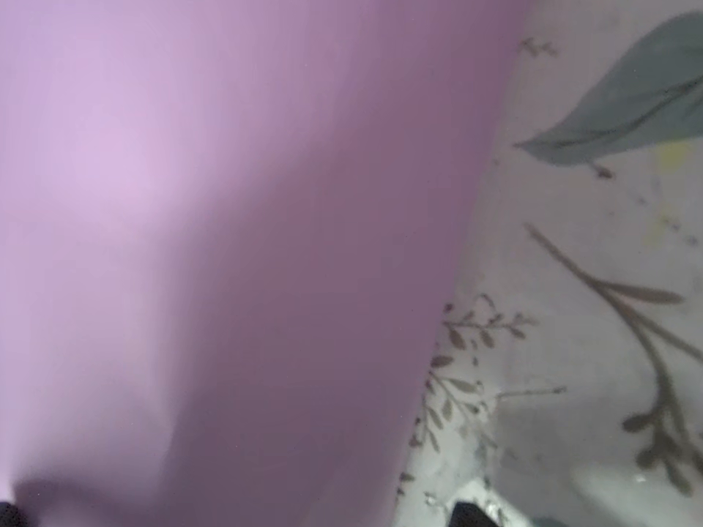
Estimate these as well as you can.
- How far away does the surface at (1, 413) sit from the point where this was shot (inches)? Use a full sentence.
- The image puts the surface at (1, 413) at a depth of 3.2 in.
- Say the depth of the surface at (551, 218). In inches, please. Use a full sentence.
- The range from the camera to the surface at (551, 218) is 4.2 in.
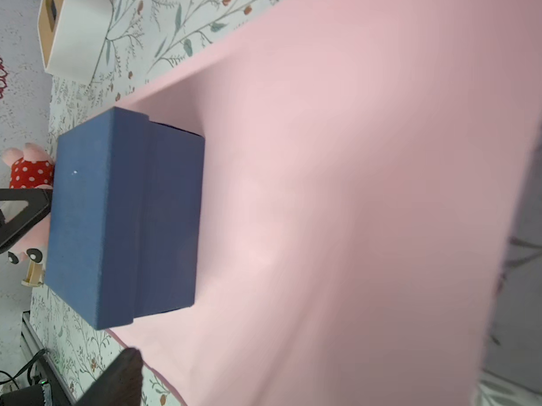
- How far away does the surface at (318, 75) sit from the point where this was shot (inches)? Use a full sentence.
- The image puts the surface at (318, 75) at a depth of 6.8 in.
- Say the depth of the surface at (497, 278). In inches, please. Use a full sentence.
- The range from the camera to the surface at (497, 278) is 4.7 in.
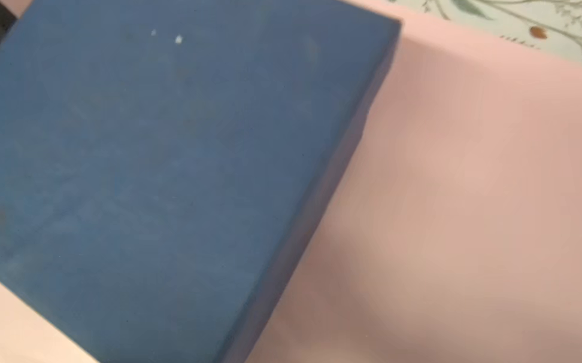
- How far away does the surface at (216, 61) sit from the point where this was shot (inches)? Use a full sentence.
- The image puts the surface at (216, 61) at a depth of 5.3 in.
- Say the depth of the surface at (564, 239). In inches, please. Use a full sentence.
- The range from the camera to the surface at (564, 239) is 7.4 in.
